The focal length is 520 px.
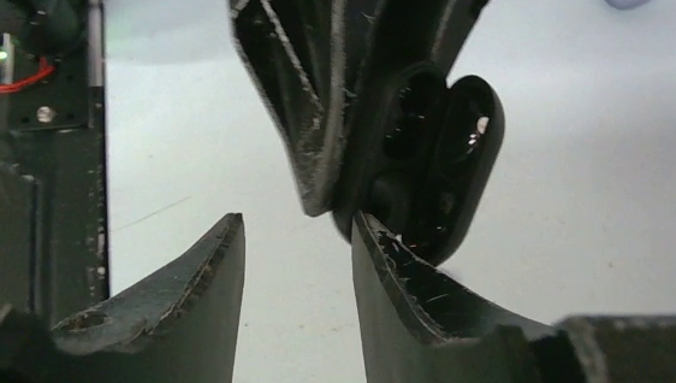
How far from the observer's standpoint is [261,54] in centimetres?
18.5

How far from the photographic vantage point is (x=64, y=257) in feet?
1.415

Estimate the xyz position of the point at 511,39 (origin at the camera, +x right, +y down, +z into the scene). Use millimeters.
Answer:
(183, -161, 553)

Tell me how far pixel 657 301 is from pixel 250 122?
0.413 meters

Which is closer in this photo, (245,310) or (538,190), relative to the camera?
(245,310)

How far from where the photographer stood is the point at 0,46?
0.470 m

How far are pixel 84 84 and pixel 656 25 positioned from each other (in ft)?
1.990

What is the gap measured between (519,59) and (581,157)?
117mm

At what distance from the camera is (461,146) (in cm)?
16.1

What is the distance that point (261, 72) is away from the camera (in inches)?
7.31

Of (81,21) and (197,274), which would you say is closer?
(197,274)

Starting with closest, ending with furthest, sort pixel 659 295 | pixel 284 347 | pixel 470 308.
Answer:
1. pixel 470 308
2. pixel 284 347
3. pixel 659 295

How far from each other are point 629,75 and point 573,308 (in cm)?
25.9

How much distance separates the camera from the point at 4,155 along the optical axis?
44.2 centimetres

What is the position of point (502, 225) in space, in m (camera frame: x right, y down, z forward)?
(0.152, 0.031, 0.498)

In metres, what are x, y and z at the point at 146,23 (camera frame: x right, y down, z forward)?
(-0.193, -0.169, 0.499)

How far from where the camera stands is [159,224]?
453 mm

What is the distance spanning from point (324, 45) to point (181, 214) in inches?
12.87

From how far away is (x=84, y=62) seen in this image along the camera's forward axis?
470 mm

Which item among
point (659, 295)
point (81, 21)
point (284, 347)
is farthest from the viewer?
point (659, 295)

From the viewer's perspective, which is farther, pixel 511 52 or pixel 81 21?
pixel 511 52

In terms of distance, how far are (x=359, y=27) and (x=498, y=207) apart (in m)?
0.383

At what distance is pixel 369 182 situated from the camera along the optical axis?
0.166 meters
